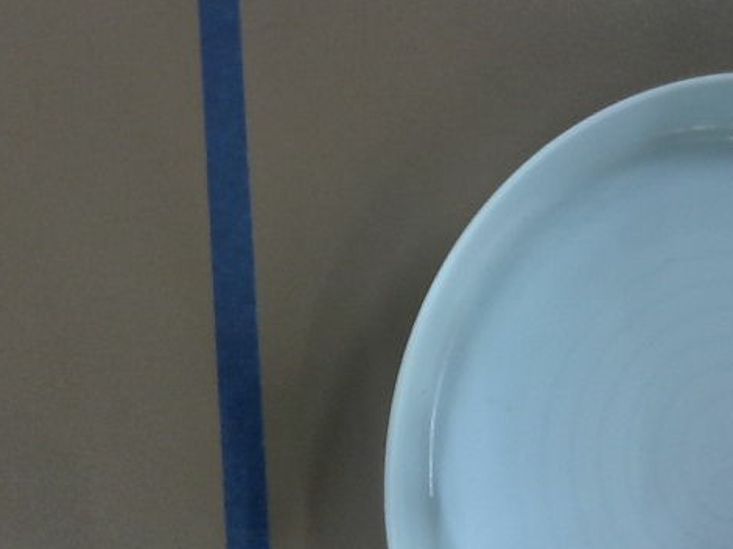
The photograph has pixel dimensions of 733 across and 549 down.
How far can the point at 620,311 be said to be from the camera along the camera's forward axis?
18.6cm

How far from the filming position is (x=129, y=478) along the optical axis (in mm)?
174

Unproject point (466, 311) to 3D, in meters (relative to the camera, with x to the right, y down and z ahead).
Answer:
(0.024, 0.009, 0.178)

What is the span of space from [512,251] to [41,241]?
0.11m

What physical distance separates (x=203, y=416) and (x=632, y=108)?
0.416ft

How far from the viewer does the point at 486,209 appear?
0.565ft

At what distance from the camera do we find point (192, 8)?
0.593 feet

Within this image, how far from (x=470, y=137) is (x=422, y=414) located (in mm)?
71

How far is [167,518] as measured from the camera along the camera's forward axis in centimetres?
17.5

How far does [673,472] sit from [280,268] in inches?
4.36

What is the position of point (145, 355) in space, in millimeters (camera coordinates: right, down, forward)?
(-53, 19, 176)

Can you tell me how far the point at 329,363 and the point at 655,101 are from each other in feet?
0.33

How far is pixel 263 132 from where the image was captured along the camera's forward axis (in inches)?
7.16

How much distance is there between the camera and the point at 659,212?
0.19 meters

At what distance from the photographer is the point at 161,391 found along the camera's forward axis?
6.92 inches

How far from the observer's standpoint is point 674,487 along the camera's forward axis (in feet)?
0.61

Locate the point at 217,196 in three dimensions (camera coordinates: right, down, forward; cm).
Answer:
(-3.7, -1.9, 18.0)

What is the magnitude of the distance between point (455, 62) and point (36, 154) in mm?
107
